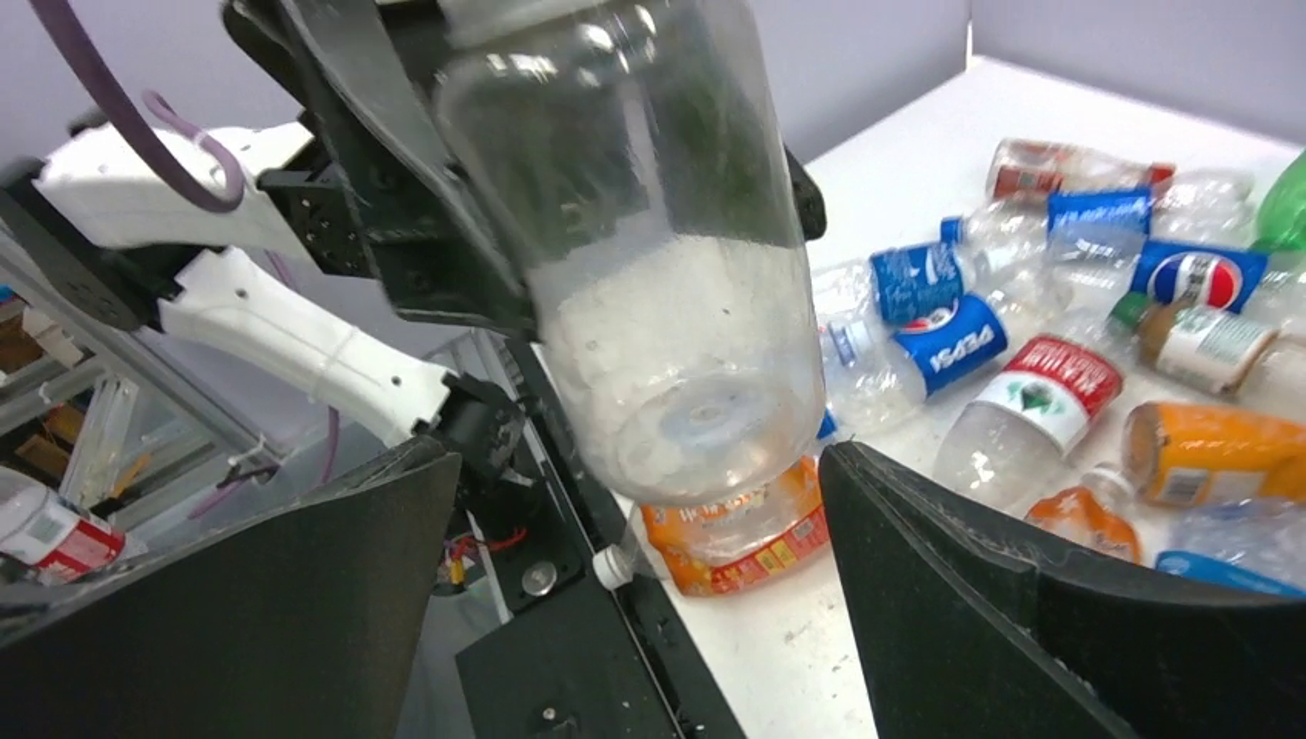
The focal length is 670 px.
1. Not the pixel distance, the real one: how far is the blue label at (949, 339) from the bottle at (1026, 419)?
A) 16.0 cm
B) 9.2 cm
B) 9.2 cm
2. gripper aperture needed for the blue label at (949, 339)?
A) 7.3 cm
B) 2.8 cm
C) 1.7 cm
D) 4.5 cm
A) 7.3 cm
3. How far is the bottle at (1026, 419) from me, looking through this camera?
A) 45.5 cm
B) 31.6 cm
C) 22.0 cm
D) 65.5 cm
A) 45.5 cm
